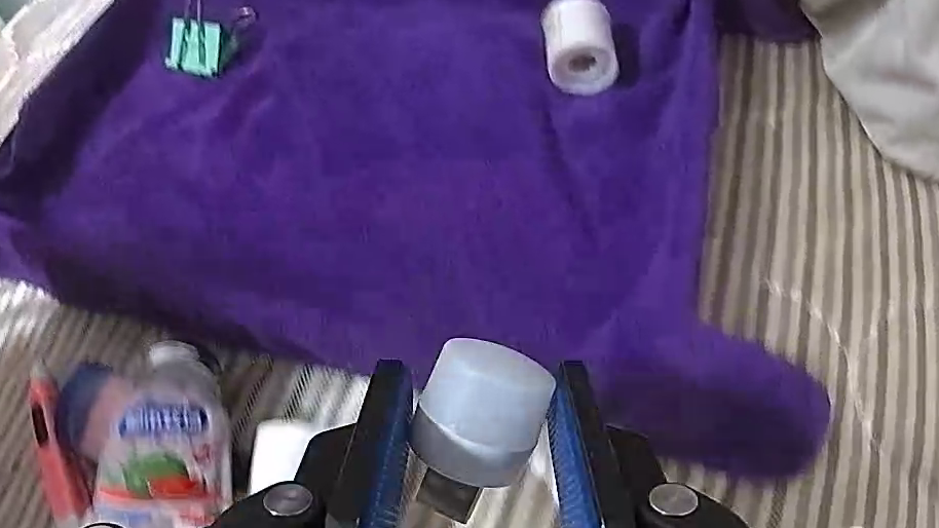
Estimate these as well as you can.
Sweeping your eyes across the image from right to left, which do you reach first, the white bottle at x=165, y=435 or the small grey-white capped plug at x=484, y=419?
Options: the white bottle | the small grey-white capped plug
the small grey-white capped plug
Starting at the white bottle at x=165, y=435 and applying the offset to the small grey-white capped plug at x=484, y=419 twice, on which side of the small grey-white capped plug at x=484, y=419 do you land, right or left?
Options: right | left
right
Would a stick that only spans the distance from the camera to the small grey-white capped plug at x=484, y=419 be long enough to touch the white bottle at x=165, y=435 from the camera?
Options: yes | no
no
